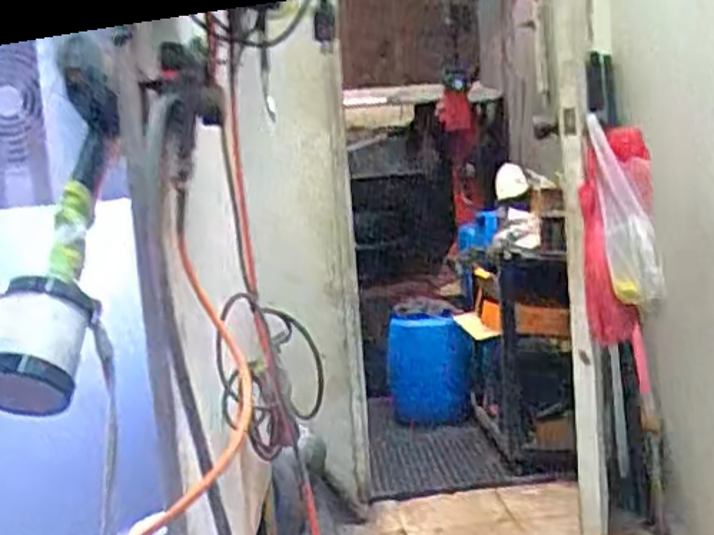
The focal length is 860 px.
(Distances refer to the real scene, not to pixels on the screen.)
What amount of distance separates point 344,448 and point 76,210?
175.6cm

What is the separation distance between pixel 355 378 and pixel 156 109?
1579mm

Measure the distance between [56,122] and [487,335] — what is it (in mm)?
1582

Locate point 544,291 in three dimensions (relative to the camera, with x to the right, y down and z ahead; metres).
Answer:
(0.544, 0.069, 2.472)

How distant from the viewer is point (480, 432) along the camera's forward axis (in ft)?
9.454

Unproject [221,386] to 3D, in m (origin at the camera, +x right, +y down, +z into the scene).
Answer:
(-0.172, 0.151, 1.088)

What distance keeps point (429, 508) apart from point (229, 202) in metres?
1.404

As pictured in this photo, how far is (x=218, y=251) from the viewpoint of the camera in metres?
1.177

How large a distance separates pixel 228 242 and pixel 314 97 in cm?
113.7

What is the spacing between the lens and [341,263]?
2396 millimetres

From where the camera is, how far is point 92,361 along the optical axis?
89.4 centimetres

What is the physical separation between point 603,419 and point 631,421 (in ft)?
0.241

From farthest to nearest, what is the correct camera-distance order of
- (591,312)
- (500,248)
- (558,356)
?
(500,248) → (558,356) → (591,312)

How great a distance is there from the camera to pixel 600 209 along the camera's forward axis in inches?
64.98

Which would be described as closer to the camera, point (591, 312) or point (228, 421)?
point (228, 421)

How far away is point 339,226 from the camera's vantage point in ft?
7.679

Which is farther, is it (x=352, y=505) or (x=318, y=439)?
(x=352, y=505)

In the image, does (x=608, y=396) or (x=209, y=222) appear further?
(x=608, y=396)

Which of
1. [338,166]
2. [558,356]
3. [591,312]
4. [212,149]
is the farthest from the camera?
[558,356]

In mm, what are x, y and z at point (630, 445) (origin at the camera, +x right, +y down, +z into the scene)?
(676, 441, 2101)

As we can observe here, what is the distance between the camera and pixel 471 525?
7.048 ft

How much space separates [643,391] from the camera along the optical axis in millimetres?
2023

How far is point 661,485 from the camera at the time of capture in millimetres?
2128
